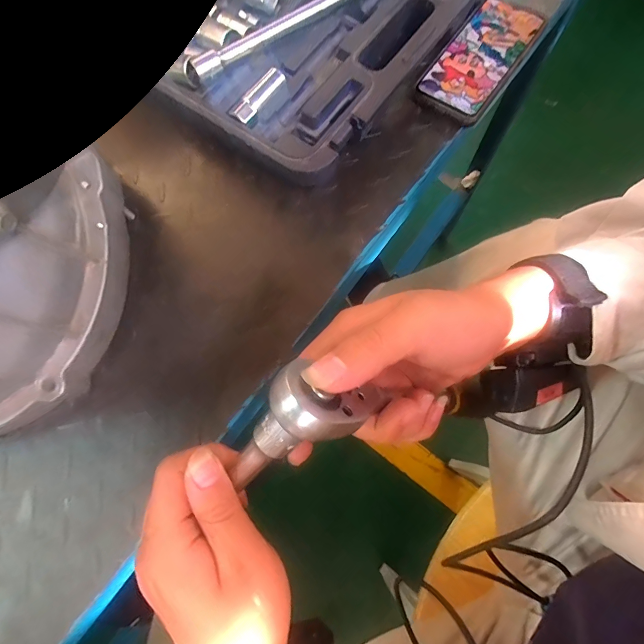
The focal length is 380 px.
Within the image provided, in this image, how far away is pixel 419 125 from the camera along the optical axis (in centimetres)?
40.5

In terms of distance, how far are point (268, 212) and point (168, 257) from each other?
4.13 inches

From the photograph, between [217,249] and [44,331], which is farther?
[217,249]

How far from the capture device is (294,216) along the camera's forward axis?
15.09 inches

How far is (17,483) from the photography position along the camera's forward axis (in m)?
0.323

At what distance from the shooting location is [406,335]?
18.2 centimetres

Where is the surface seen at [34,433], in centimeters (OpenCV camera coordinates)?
(-24.7, 9.7, 33.4)

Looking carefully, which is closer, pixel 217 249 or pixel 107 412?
pixel 107 412

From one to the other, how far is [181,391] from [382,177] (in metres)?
0.290

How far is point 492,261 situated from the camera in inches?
14.54

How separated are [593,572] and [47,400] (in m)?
0.457

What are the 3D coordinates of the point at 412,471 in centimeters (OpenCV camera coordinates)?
(22.5, 37.3, 93.5)

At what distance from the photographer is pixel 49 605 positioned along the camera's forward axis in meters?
0.296

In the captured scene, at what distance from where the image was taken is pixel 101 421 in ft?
1.108

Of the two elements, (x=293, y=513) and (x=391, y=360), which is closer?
(x=391, y=360)

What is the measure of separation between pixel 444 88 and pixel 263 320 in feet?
0.999

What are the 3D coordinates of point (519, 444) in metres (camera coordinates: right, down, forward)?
(0.197, 0.123, 0.375)

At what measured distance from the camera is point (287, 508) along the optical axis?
3.079ft

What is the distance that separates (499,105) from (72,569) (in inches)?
33.79

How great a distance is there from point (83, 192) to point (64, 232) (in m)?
0.044

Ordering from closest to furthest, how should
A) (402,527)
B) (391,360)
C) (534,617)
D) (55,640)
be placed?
(391,360) < (55,640) < (534,617) < (402,527)

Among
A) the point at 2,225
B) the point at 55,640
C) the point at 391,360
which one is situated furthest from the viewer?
the point at 55,640

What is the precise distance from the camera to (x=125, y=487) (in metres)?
0.322
